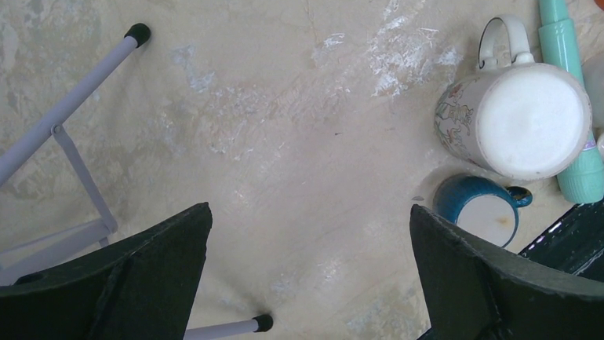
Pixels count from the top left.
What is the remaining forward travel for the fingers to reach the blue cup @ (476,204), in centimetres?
The remaining forward travel before the fingers are even with the blue cup @ (476,204) is 10.9 centimetres.

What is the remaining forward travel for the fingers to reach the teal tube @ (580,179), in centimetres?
The remaining forward travel before the fingers are even with the teal tube @ (580,179) is 13.9 centimetres.

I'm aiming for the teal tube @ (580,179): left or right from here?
Compared with the jaws, the teal tube @ (580,179) is off to the right.

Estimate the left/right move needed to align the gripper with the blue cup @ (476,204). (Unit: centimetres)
The left/right displacement of the blue cup @ (476,204) relative to the tool tip is 15.9 centimetres right.

